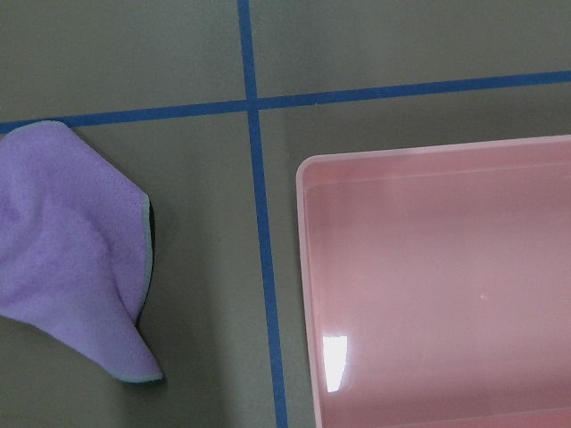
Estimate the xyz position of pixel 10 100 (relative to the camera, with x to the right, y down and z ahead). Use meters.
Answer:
(-0.248, -0.101, 0.368)

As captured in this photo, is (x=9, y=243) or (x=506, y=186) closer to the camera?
(x=9, y=243)

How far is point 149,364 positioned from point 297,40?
0.311 metres

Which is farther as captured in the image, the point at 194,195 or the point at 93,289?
the point at 194,195

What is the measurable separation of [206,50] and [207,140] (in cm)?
8.1

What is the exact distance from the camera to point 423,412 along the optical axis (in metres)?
0.364

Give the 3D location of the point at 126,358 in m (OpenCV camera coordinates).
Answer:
(-0.133, 0.121, 0.342)

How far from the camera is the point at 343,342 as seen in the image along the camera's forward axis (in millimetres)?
365

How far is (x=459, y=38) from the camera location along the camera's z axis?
0.376 meters

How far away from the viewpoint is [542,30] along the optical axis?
0.377 meters

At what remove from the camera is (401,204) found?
1.207 feet

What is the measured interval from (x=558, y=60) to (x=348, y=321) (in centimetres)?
30.7

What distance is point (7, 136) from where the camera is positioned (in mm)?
353

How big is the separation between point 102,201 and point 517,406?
40.7 cm

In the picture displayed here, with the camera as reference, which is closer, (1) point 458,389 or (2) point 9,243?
(2) point 9,243

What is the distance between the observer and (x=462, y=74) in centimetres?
37.5

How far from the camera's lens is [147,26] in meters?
0.370

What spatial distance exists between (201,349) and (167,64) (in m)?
0.257

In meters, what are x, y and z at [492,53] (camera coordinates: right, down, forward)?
(0.188, -0.145, 0.376)

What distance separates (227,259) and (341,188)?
0.392 feet

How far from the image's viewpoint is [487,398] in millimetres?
365
